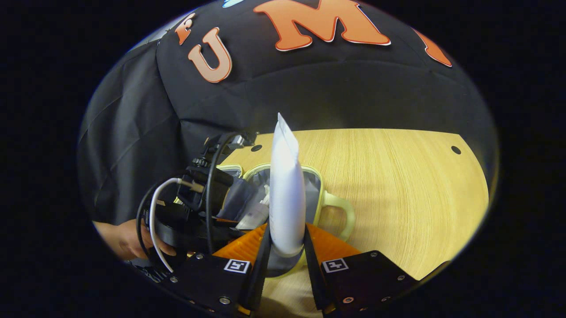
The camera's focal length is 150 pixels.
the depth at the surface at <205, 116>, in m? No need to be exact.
Approximately 0.62 meters.

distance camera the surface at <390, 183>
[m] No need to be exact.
I'd estimate 0.28 meters.

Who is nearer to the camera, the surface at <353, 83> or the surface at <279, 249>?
Should be the surface at <279, 249>.

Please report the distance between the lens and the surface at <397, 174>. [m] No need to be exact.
I'd say 0.29 meters.

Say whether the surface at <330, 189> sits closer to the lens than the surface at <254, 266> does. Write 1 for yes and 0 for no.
0

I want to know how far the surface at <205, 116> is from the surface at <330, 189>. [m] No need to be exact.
That's roughly 0.69 meters.

